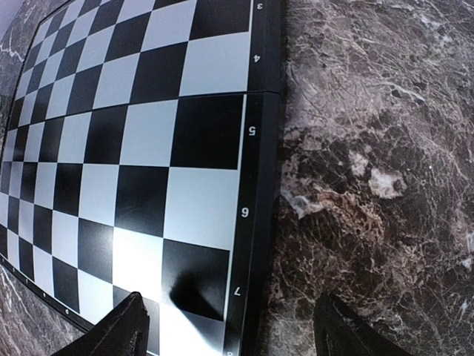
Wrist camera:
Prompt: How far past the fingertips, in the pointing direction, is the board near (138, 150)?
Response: 4.9 cm

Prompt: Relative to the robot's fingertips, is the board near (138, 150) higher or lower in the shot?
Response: Higher

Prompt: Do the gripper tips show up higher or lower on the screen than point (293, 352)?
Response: Higher

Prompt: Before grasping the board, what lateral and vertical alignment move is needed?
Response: Left by 4.5 cm / up by 4.9 cm

